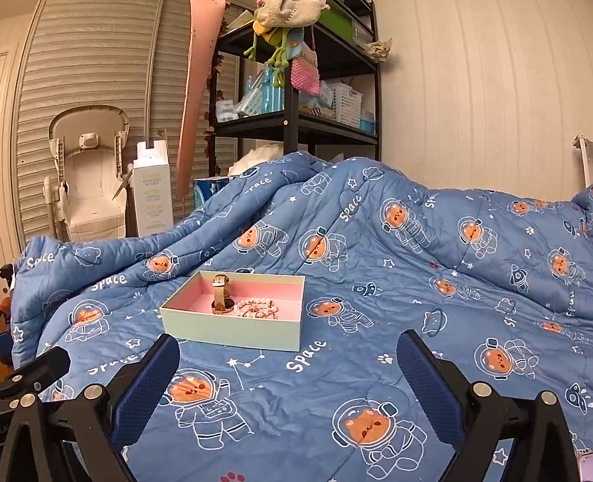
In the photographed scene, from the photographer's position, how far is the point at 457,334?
1.144ft

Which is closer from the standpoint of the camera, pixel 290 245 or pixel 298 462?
pixel 298 462

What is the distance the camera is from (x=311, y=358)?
32.5 cm

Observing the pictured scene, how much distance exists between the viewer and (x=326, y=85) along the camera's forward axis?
1089 mm

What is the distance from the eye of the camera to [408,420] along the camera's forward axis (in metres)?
0.224

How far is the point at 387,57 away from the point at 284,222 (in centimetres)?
137.7

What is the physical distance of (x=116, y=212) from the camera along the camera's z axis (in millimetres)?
1179

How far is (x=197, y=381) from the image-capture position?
0.270m

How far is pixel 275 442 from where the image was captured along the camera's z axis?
0.656ft

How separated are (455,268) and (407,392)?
375mm

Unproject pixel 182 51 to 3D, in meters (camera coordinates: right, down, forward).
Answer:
(-0.776, -1.344, 1.456)

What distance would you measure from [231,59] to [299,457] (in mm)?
2411

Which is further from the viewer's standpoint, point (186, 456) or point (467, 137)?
point (467, 137)

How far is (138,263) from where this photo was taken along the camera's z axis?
0.496 meters

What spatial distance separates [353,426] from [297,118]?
88.4 cm

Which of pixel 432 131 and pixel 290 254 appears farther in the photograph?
pixel 432 131

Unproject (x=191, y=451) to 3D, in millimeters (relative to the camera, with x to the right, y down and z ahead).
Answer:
(-91, 182, 172)
